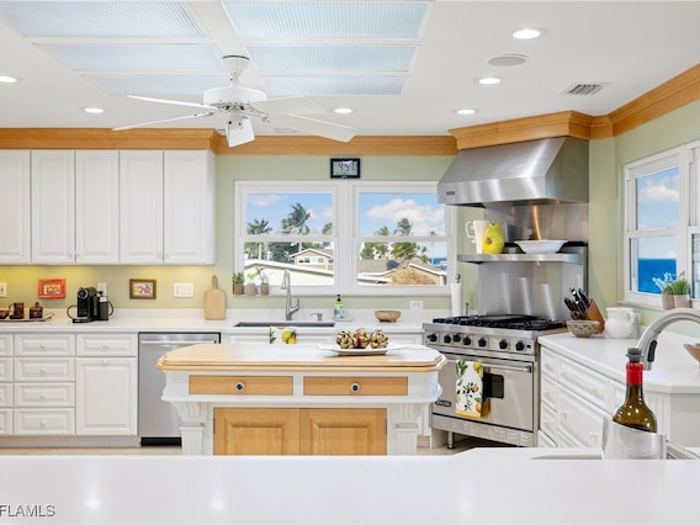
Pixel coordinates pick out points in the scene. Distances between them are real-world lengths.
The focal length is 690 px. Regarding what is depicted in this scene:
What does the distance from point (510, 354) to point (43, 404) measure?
3.56m

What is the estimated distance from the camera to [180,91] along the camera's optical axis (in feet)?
13.9

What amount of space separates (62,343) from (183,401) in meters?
2.49

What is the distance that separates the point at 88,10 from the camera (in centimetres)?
290

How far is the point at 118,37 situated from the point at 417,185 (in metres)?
3.24

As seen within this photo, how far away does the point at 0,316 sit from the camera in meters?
5.67

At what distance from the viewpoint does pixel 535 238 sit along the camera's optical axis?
17.7 ft

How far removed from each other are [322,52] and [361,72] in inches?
15.6

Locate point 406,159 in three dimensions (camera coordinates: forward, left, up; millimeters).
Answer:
(5972, -486, 891)

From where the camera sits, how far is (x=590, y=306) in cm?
465

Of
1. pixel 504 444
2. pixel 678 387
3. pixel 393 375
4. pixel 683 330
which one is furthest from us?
pixel 504 444

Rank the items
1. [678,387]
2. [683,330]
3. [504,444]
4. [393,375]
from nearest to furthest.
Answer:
1. [678,387]
2. [393,375]
3. [683,330]
4. [504,444]

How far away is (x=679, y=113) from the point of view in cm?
404

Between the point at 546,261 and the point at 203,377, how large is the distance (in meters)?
2.99

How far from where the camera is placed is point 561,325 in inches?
195

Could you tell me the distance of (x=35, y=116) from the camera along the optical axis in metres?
5.17

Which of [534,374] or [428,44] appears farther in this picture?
[534,374]

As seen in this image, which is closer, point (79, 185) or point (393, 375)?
point (393, 375)

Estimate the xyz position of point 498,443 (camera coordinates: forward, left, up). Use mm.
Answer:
(5244, -1133, -1377)

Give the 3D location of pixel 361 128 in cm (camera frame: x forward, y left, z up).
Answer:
(553, -9, 107)

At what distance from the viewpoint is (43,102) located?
4690 mm

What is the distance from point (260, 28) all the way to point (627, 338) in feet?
9.78

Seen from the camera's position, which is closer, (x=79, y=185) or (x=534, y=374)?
(x=534, y=374)
